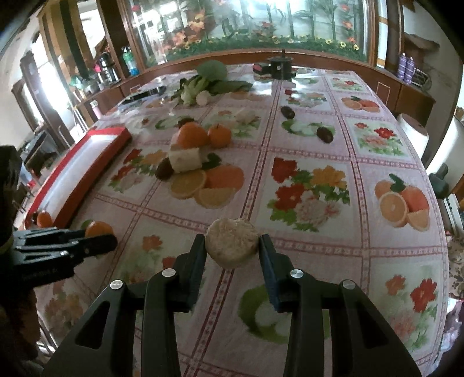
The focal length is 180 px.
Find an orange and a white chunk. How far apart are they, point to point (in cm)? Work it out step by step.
Orange: at (186, 184), depth ≈ 20.8 cm
White chunk: at (231, 241), depth ≈ 10.4 cm
Difference in the image plane ≈ 6.7 cm
Depth difference = 20.8 - 10.4 = 10.4 cm
Straight-line distance = √(difference in the image plane² + depth difference²) = √(6.7² + 10.4²) = 12.4 cm
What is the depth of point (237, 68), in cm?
48.4
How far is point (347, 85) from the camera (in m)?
0.322
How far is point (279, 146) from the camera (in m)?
0.224
